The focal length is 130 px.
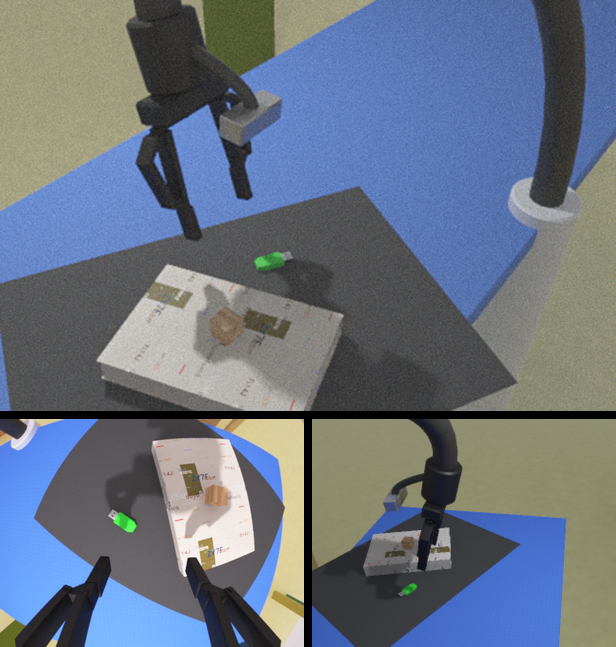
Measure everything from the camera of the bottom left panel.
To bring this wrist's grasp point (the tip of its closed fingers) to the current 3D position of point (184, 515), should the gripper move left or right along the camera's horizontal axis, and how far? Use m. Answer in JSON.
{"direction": "right", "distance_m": 0.047}

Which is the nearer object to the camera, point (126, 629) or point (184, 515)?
point (184, 515)

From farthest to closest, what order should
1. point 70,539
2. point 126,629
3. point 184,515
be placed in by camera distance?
point 126,629
point 70,539
point 184,515

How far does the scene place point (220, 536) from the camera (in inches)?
7.26

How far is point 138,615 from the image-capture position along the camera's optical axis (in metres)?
0.217

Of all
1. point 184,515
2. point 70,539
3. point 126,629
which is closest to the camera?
point 184,515

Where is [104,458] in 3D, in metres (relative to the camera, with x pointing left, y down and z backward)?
(0.080, -0.125, -0.192)

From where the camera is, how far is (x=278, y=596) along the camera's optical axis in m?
1.148

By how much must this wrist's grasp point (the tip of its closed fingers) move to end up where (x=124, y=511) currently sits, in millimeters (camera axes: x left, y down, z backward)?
(39, -65, -70)

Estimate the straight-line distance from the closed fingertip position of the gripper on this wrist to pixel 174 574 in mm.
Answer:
100

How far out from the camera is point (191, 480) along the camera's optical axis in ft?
0.575

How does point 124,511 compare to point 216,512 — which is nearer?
point 216,512

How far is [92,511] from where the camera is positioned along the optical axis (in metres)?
0.198

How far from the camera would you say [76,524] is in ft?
0.649

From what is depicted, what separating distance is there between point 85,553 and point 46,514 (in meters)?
0.108

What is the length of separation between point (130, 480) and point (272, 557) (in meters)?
0.357

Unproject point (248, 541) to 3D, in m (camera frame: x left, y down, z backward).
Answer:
(-0.165, 0.014, -0.189)

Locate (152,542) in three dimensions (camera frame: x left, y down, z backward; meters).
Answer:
(0.000, 0.015, -0.208)

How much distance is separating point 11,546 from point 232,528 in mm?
451

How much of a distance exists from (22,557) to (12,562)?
51 millimetres

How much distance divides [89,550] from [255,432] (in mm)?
2239

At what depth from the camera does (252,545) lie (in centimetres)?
19.0

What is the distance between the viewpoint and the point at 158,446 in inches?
6.62

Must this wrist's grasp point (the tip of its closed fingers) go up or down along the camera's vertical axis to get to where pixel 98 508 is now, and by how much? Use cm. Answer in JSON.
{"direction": "up", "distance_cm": 7.1}

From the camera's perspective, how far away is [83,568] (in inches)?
8.04

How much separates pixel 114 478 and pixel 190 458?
0.397 feet
